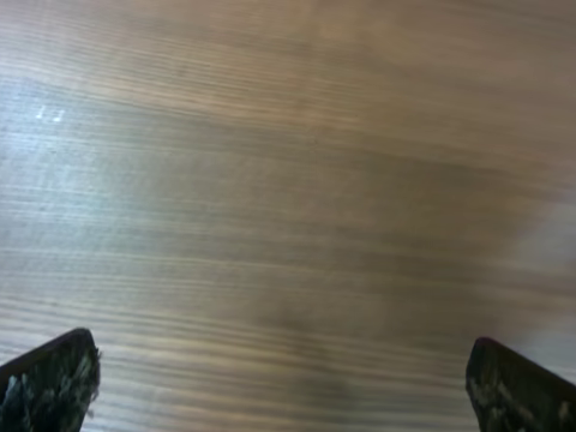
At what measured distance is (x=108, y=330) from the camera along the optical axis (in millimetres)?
228

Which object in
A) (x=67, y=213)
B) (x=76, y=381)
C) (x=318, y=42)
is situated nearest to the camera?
(x=76, y=381)

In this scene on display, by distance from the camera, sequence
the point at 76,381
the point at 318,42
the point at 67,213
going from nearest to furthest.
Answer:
the point at 76,381, the point at 67,213, the point at 318,42

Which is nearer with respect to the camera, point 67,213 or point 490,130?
point 67,213

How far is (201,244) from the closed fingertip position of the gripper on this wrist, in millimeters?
153

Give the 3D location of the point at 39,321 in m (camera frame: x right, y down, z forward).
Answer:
(-0.145, 0.061, 0.224)

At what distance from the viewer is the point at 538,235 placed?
26.8 cm

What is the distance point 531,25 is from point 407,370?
0.255 meters

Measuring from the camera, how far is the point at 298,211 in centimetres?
24.7

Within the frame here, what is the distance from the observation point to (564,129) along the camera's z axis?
27.5 centimetres

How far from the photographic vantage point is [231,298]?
23.9 cm

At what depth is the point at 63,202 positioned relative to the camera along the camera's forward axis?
0.228 m

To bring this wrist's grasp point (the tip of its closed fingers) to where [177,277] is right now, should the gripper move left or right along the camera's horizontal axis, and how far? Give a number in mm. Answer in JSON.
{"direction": "left", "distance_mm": 66}

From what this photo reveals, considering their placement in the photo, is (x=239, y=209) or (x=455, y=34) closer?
(x=239, y=209)

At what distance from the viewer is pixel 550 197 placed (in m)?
0.271

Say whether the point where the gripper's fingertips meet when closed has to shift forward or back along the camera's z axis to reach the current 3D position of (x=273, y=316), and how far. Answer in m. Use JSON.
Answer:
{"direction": "forward", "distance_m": 0.146}

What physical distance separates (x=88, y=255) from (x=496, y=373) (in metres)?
0.219

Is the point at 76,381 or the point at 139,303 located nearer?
the point at 76,381

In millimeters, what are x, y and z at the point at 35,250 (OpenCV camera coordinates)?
(-148, 20, 225)

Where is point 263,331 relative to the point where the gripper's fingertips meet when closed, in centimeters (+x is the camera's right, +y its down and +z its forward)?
(-1.4, 3.8, 14.5)

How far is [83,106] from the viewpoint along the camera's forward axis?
0.233 meters

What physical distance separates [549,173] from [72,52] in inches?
12.73

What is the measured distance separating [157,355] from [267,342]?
6.6 centimetres

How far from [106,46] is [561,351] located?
360 mm

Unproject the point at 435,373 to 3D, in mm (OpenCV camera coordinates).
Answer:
(96, 104, 254)

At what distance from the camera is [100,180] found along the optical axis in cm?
23.2

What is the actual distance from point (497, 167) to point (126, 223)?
0.246 metres
